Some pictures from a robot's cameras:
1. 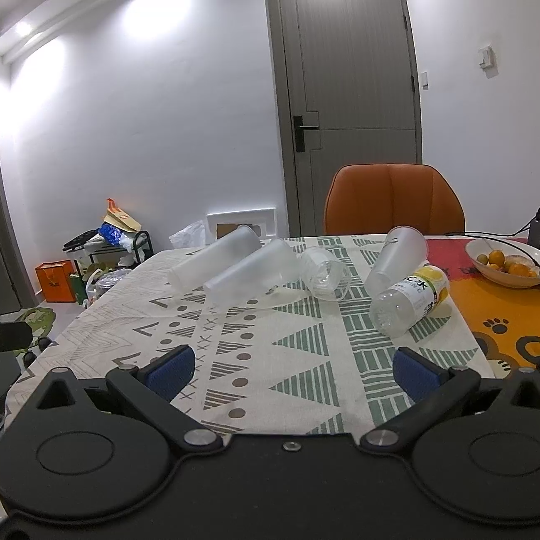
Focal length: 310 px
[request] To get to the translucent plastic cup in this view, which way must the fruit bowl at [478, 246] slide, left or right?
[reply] Left
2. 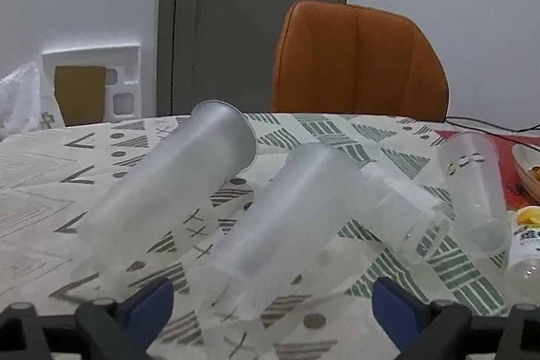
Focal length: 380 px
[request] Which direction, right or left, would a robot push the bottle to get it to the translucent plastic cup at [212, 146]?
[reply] Left
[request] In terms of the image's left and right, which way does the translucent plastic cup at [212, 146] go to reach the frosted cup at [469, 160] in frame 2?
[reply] Right
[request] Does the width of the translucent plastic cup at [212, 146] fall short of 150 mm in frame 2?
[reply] Yes
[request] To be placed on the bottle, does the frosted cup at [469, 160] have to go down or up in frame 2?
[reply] Down
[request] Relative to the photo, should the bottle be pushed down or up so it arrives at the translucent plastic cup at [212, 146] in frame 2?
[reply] Up
